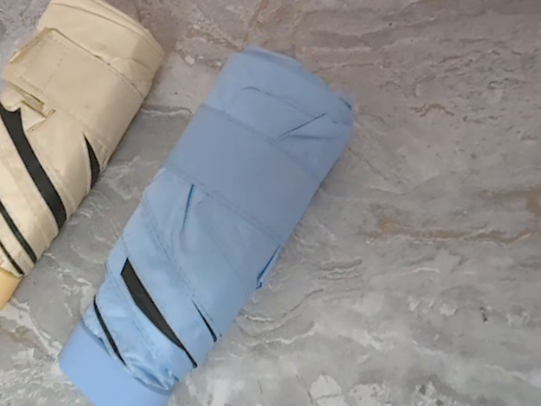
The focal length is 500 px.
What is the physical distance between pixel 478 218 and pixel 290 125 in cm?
8.5

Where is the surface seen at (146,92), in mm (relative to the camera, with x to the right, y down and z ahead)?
(-63, -52, 250)

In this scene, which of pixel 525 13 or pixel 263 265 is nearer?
pixel 263 265

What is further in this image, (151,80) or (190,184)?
(151,80)

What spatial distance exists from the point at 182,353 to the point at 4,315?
0.118 m

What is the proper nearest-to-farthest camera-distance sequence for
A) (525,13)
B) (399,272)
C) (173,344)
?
(173,344)
(399,272)
(525,13)

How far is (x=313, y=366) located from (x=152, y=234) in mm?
86

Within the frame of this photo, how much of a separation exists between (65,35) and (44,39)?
11 mm

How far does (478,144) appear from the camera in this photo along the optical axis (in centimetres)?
23.6

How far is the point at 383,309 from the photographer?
0.727 feet

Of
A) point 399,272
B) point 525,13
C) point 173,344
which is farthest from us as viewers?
point 525,13

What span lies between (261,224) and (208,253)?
0.076 ft

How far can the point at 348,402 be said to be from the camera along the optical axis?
0.698ft

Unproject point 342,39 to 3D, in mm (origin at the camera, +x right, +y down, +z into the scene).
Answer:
(29, -69, 259)

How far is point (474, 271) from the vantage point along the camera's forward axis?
0.728 ft

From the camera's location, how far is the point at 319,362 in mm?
219

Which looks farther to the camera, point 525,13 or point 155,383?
point 525,13

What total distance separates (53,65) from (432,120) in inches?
6.74

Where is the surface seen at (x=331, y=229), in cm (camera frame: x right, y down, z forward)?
(2.4, 1.2, 23.4)

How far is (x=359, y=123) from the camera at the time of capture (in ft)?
0.806

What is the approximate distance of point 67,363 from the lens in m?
0.205

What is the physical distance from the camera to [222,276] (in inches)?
7.81

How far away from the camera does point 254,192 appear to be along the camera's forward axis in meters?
0.201
